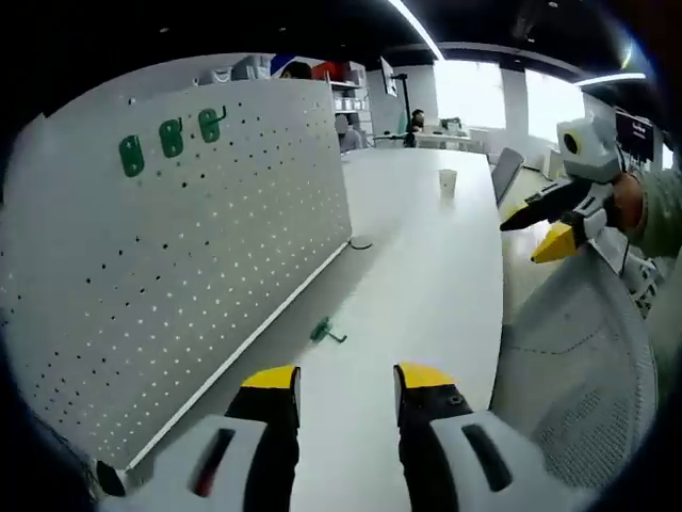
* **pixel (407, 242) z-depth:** 50cm
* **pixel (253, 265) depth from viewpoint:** 31cm
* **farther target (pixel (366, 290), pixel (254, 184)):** pixel (366, 290)
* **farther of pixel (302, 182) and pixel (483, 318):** pixel (302, 182)
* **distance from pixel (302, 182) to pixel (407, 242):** 27cm
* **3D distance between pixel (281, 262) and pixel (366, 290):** 15cm
